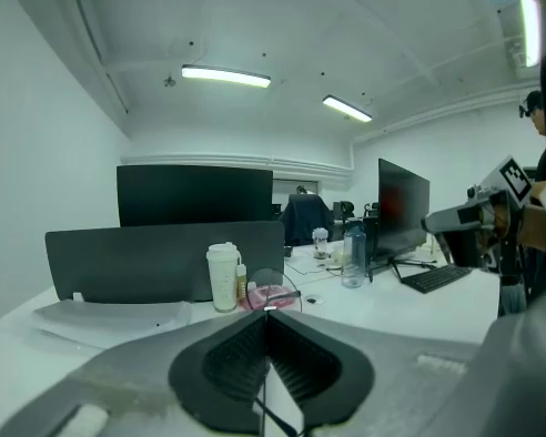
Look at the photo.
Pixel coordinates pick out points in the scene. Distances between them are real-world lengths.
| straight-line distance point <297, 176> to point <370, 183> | 1.67 m |
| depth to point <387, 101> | 2.68 m |
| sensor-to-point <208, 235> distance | 0.47 m |
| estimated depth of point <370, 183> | 3.54 m |
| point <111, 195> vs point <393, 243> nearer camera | Point <393, 243> |
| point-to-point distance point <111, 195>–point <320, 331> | 2.82 m |
